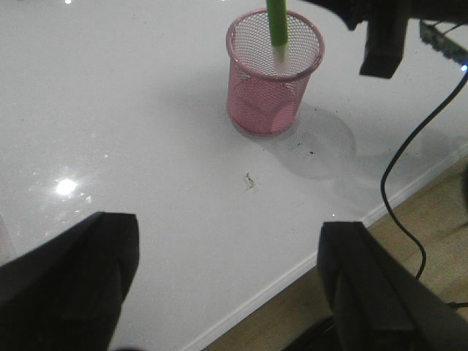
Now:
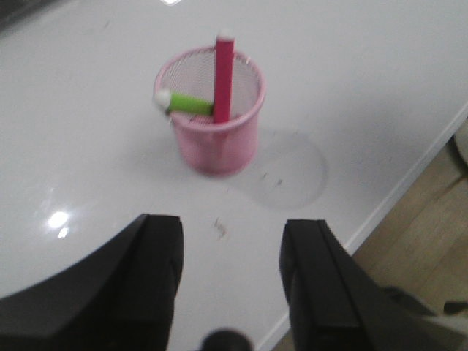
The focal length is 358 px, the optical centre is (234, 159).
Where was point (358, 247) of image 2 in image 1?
[373, 222]
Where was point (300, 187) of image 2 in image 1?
[329, 161]
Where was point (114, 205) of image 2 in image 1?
[159, 142]
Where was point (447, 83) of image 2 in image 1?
out of view
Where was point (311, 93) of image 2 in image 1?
[353, 83]
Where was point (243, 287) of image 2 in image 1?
[262, 234]
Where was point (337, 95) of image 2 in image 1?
[378, 88]
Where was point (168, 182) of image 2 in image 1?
[210, 133]
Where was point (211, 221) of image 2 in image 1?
[243, 174]
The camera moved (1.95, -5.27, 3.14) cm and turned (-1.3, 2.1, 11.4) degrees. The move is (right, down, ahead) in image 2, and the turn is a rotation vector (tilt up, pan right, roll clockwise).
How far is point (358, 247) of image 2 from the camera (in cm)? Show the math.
Match in image 1: (373, 222)
Lens distortion: small
Without the rotation = (373, 222) rotated by (1.3, -2.1, -11.4) degrees = (367, 186)
Disparity in y = 186 - 247 = -61 px
Pixels from centre = 186 - 159 = 27 px
Depth = (focal length · move down - pixels from centre · move ahead) / disparity = (358 · (-5.27) - 27 · 3.14) / (-61) = (-1886.66 - 84.78) / (-61) = -1971.44 / (-61) = 32.3 cm
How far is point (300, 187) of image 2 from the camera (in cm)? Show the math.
Match in image 1: (329, 161)
Lens distortion: small
Without the rotation = (329, 161) rotated by (1.3, -2.1, -11.4) degrees = (313, 136)
Disparity in y = 136 - 187 = -51 px
Pixels from centre = 136 - 159 = -23 px
Depth = (focal length · move down - pixels from centre · move ahead) / disparity = (358 · (-5.27) - (-23) · 3.14) / (-51) = (-1886.66 - (-72.22)) / (-51) = -1814.44 / (-51) = 35.6 cm
